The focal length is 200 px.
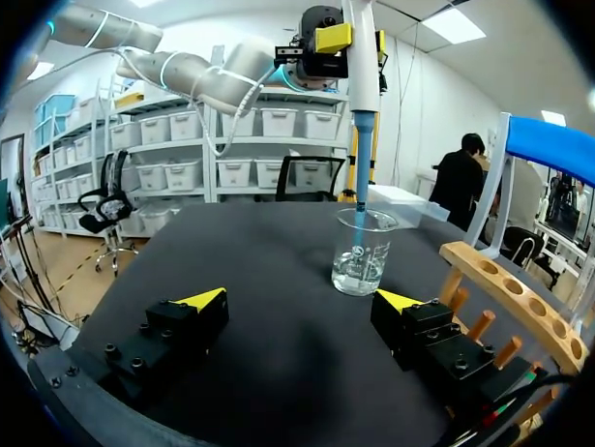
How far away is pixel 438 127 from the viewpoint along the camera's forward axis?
212.8 centimetres

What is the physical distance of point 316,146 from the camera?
194.4 centimetres

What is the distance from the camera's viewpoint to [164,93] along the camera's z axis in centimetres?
121.2

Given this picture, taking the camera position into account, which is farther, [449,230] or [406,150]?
[406,150]

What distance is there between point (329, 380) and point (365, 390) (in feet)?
0.092

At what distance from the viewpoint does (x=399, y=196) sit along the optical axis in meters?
0.375

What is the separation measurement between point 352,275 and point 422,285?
0.108 metres

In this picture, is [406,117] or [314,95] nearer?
[314,95]

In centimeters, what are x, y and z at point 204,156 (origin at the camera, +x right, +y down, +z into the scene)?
(-75.3, -54.0, 146.8)

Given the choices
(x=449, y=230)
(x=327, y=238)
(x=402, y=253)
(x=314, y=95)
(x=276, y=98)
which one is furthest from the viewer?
(x=276, y=98)

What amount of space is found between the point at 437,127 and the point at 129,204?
144.26 inches

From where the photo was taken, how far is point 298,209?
0.471 meters

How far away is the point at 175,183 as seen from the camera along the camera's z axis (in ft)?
4.795

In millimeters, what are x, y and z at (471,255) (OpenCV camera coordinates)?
(141, 27, 119)

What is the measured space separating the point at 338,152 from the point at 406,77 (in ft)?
4.942

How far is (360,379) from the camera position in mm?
113

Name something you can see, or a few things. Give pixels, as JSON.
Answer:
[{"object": "beaker", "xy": [364, 251]}]

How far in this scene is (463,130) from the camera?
2182 mm
